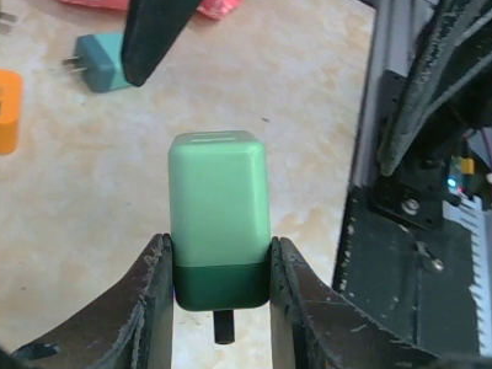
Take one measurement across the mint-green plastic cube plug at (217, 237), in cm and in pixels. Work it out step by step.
True span ≈ 2.6 cm
Opposite edges: (172, 240), (270, 234)
Span in the image = √((270 - 172)² + (240 - 234)²) = 98 px
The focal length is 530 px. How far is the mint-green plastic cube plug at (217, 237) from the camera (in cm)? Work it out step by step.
Depth = focal length × true span / span in the image = 530 × 2.6 / 98 = 14.1 cm
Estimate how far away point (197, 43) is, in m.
0.498
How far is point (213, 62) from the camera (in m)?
0.489
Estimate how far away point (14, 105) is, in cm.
34.3
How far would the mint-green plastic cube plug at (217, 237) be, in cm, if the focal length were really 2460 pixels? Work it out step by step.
Depth = focal length × true span / span in the image = 2460 × 2.6 / 98 = 65.3 cm
